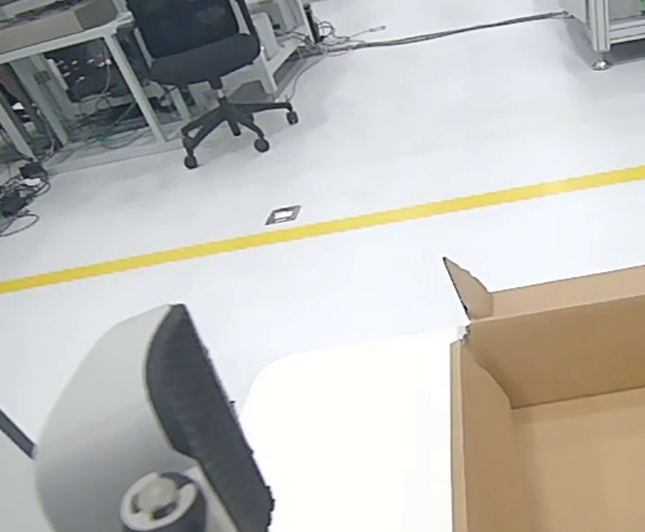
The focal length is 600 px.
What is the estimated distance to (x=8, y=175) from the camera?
154.53 inches

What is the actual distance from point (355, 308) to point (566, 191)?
86.2 centimetres

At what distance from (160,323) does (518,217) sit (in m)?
1.999

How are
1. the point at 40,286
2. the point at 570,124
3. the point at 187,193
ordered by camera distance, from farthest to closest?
the point at 187,193
the point at 40,286
the point at 570,124

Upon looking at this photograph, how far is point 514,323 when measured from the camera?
368mm

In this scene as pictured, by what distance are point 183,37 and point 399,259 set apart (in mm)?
1955

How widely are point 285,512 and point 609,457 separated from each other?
214 mm

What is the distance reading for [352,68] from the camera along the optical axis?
4.032m

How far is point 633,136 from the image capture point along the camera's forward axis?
218.0 cm

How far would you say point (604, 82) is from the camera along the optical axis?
266.2 cm

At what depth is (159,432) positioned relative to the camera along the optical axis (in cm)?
9.7

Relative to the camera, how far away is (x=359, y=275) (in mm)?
1999

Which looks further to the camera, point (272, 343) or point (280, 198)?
point (280, 198)

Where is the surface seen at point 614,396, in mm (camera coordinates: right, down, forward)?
(190, 85, 356)

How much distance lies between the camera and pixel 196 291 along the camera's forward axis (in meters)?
2.243

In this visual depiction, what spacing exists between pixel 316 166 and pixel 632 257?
1617 mm

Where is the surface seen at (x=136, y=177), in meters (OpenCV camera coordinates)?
(-0.908, -0.434, 3.389)

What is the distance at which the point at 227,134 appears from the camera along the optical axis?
11.866 feet

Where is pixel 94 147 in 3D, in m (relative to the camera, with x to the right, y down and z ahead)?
(-1.307, -0.682, 4.033)

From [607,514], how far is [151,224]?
2717 mm

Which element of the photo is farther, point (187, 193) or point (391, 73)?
point (391, 73)

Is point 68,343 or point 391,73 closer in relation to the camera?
point 68,343

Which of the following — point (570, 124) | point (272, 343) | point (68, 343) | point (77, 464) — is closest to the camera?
point (77, 464)
